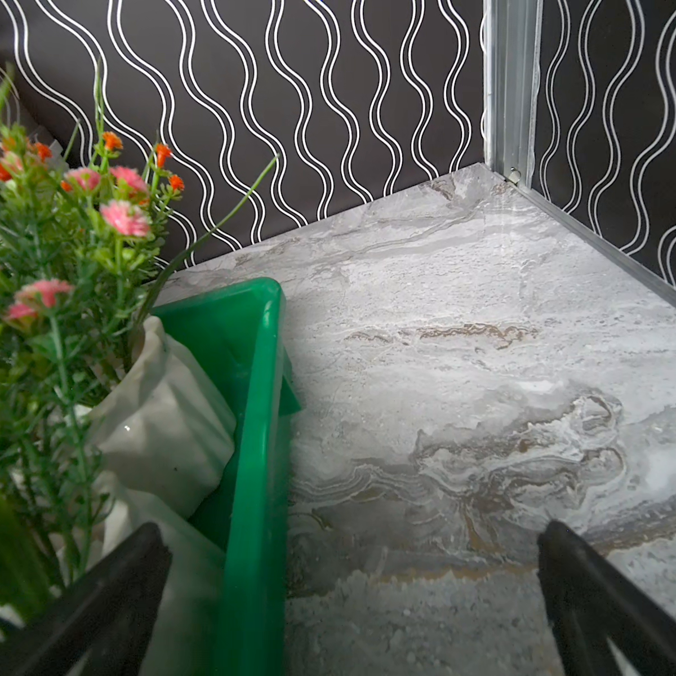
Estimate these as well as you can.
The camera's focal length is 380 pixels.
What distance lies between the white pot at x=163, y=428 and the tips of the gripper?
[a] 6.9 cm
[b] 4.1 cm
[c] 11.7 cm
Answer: [c]
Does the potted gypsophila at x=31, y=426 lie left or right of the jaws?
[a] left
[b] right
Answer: [a]
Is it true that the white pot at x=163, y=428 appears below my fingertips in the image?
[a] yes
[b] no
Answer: [b]
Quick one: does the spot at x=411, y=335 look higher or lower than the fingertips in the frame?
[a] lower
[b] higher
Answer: [b]
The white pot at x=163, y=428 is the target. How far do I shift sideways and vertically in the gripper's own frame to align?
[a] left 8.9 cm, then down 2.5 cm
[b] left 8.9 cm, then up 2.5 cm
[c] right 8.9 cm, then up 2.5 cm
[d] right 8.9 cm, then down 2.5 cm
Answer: [a]
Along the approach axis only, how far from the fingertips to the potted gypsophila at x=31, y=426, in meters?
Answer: 0.012 m
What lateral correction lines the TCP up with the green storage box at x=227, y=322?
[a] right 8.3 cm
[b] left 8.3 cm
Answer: [b]
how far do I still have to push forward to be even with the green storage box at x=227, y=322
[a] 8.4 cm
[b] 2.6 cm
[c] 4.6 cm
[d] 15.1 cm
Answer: [d]
